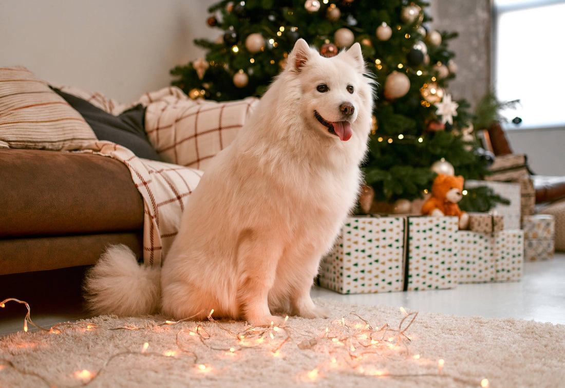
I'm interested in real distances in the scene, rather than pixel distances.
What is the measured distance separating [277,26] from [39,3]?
1.58 m

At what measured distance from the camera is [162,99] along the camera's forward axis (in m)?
2.86

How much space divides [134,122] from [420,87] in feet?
6.15

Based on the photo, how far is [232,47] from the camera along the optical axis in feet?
9.82

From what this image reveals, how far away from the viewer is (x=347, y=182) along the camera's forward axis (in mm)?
1485

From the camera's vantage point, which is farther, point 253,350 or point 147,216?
point 147,216

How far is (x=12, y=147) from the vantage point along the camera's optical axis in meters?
1.62

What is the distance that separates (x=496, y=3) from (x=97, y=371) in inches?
263

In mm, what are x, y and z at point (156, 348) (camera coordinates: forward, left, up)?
(1162, 364, -448)

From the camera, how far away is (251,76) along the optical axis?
9.98 ft

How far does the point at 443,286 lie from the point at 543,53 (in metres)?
4.86

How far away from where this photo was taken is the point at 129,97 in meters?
3.31

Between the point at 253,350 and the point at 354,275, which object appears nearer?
the point at 253,350

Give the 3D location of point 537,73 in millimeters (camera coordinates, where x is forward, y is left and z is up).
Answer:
(5527, -3516, 1664)

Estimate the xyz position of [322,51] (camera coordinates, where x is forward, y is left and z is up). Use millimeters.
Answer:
(2395, -241, 853)

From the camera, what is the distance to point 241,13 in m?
2.96

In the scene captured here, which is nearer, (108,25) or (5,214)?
(5,214)

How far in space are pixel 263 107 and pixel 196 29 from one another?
292 cm

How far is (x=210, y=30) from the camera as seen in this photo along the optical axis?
4113mm

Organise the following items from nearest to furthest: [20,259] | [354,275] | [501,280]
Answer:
1. [20,259]
2. [354,275]
3. [501,280]

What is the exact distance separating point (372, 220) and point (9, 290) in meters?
1.90

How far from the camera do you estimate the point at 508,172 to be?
3.63 m

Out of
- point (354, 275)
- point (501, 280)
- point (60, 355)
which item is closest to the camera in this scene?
point (60, 355)
